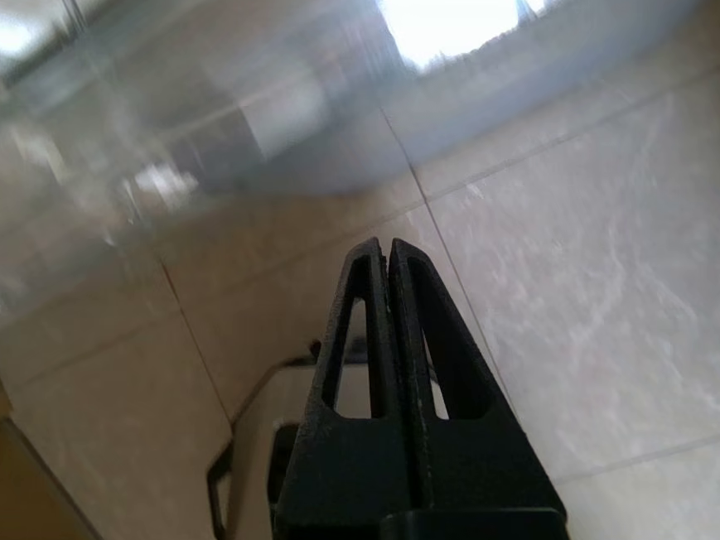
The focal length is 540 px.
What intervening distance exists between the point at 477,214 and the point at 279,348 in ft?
1.687

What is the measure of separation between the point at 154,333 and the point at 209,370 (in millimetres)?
171

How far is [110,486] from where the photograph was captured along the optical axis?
4.429 feet

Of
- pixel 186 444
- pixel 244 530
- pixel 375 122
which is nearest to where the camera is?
pixel 375 122

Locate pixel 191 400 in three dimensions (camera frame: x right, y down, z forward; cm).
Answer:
(-40.4, 31.1, 126.2)

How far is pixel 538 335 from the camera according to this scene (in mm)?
1030

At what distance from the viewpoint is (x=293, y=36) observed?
13.14 inches

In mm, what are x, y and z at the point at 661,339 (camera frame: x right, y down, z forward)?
(539, 124, 973)

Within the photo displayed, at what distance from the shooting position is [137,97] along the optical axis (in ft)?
1.053

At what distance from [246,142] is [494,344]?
2.396 feet

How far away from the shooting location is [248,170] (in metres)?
0.558

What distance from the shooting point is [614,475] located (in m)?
1.013

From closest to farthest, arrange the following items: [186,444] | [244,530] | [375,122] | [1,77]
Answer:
[1,77], [375,122], [244,530], [186,444]

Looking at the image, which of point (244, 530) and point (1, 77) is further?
point (244, 530)

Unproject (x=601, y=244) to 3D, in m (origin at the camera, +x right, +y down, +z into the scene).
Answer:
(0.439, -0.046, 0.987)

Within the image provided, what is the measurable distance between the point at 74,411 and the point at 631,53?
1.478 meters

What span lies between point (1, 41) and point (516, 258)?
0.890m

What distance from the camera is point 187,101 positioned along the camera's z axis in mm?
350

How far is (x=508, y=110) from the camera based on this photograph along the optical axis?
0.911 meters

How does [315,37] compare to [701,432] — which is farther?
[701,432]

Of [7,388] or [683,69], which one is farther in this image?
[7,388]

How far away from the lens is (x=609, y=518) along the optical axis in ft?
3.350

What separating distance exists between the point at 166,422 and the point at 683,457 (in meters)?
1.105
